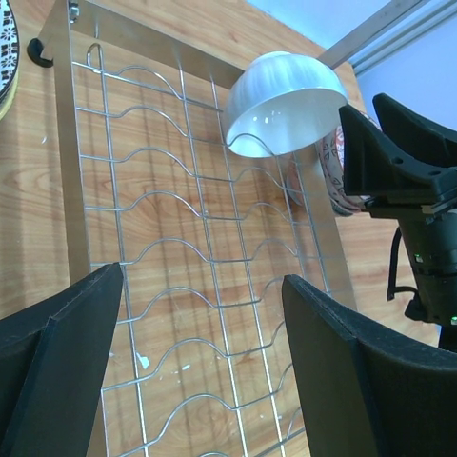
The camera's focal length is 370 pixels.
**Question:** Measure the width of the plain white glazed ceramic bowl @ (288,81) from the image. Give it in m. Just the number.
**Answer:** 0.106

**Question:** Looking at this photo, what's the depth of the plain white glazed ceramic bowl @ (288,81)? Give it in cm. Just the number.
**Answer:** 29.7

